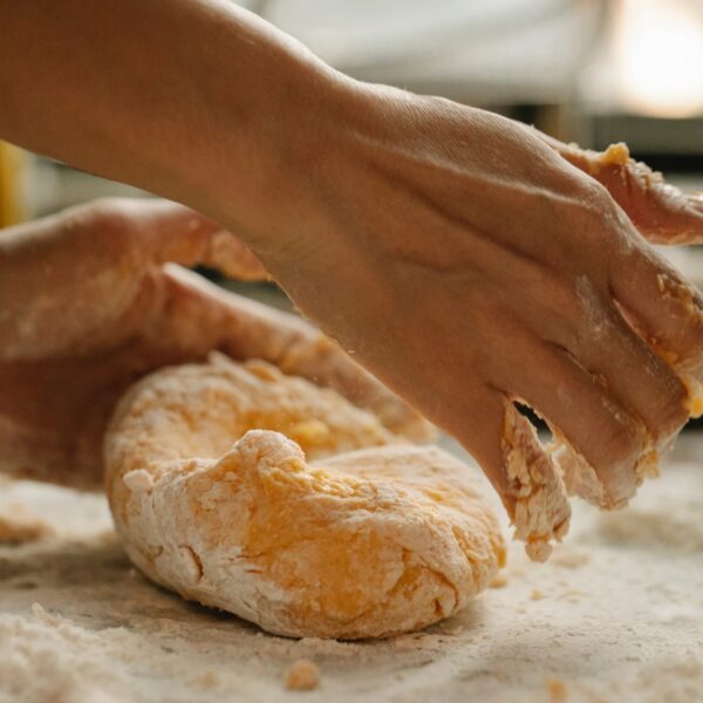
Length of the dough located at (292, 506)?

15.0 centimetres

